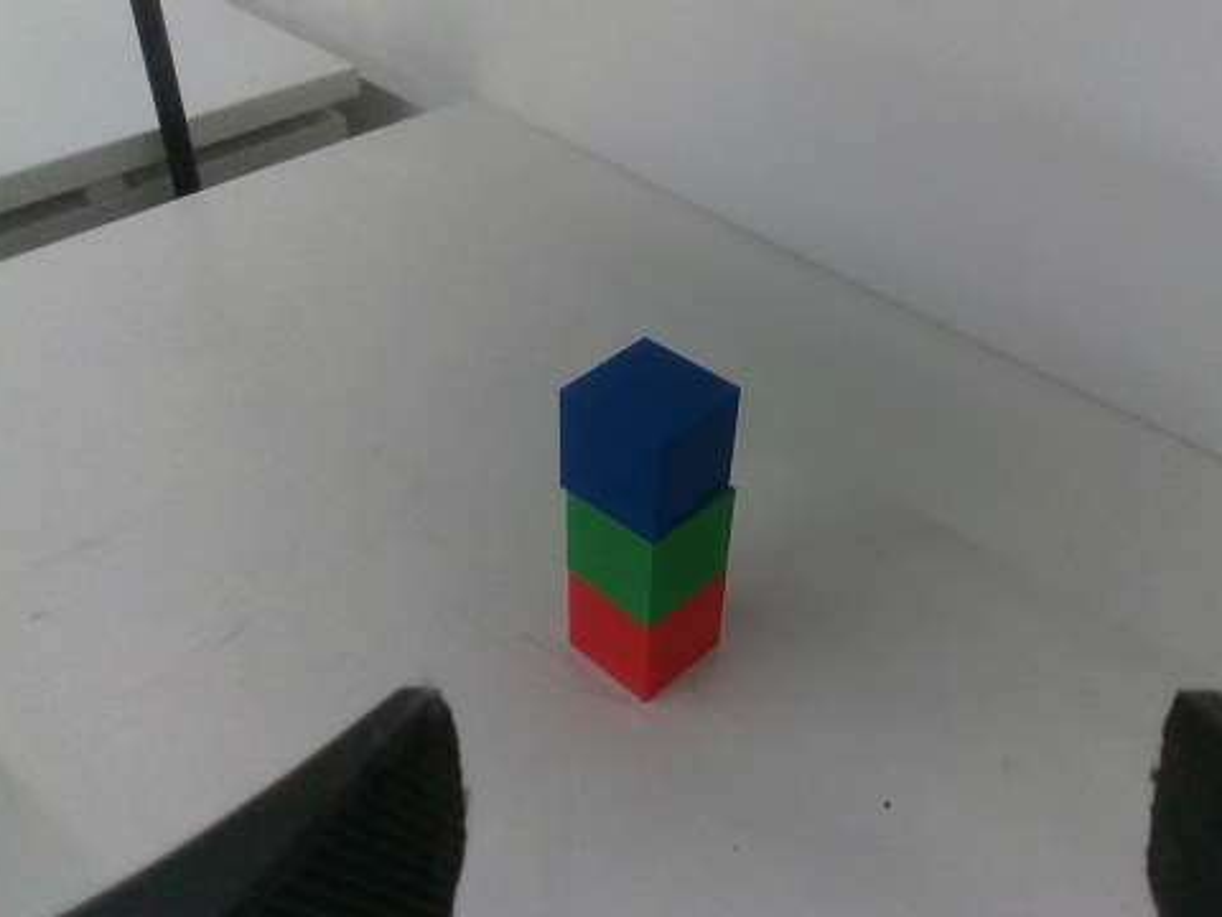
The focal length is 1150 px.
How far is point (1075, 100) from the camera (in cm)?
66.6
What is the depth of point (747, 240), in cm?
85.5
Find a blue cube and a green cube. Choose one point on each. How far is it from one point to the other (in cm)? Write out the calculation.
Blue cube: pixel (647, 408), depth ≈ 43.4 cm
Green cube: pixel (647, 574), depth ≈ 46.9 cm
Difference across the image ≈ 6.6 cm
Depth difference = 46.9 - 43.4 = 3.5 cm
Straight-line distance = √(difference across the image² + depth difference²) = √(6.6² + 3.5²) = 7.5 cm
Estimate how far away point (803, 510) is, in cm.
63.0
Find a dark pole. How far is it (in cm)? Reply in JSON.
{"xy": [184, 164], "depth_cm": 87.2}
